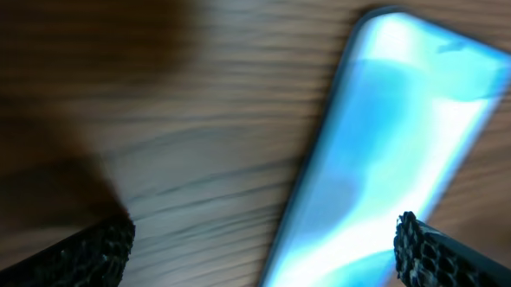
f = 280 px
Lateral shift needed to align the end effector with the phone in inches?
2.4 inches to the right, approximately.
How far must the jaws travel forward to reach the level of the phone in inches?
1.4 inches ahead.
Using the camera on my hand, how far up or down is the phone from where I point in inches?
I'd say 1.7 inches up.
